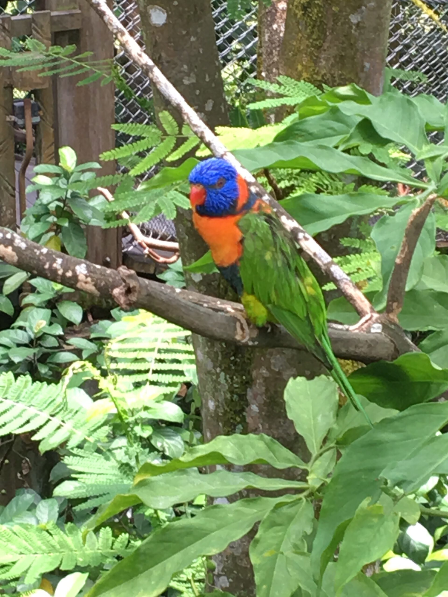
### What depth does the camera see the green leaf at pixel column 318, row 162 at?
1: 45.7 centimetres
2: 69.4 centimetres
2

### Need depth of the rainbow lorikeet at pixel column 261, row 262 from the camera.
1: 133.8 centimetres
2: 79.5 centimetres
2

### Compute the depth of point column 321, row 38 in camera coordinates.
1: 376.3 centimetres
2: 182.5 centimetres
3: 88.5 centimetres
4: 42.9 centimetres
3

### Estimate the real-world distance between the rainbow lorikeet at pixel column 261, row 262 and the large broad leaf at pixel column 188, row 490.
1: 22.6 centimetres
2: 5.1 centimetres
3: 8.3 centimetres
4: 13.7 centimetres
1

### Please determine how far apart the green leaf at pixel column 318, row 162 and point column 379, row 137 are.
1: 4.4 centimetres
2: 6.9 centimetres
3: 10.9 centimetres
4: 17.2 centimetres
2

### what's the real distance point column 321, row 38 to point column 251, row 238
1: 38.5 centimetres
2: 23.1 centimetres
2

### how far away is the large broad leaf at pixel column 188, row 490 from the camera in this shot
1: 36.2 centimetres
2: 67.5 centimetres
2

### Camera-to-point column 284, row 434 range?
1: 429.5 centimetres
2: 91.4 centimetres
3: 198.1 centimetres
2

